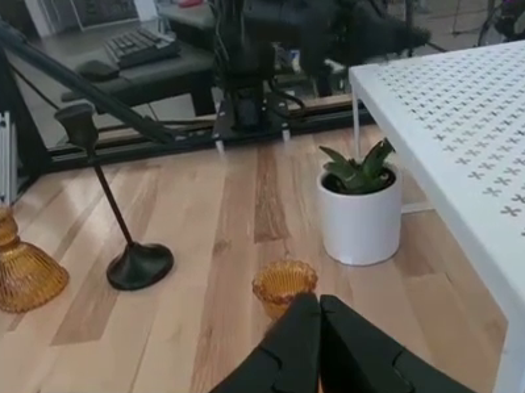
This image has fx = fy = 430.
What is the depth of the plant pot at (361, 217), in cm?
38.2
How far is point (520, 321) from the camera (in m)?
0.132
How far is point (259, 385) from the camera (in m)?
0.061
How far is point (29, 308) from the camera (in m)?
0.406
